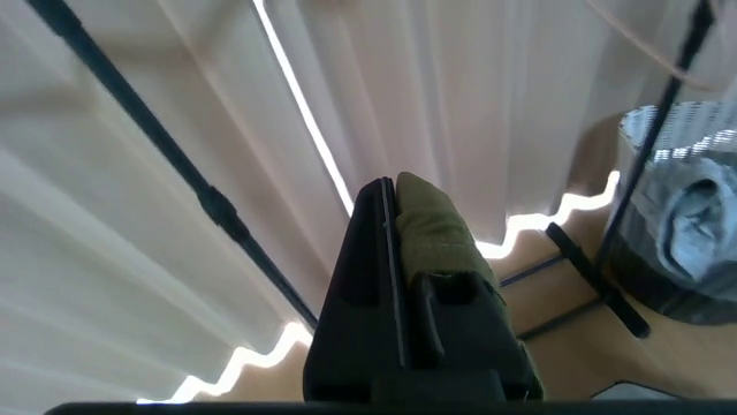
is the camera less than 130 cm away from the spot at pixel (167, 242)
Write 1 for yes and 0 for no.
1

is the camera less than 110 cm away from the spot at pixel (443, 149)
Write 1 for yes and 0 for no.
1

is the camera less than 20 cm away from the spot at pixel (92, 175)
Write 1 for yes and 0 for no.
0

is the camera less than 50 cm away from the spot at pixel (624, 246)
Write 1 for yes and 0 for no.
0

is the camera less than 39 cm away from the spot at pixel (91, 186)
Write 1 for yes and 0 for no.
0

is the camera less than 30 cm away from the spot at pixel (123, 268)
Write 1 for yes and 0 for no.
0

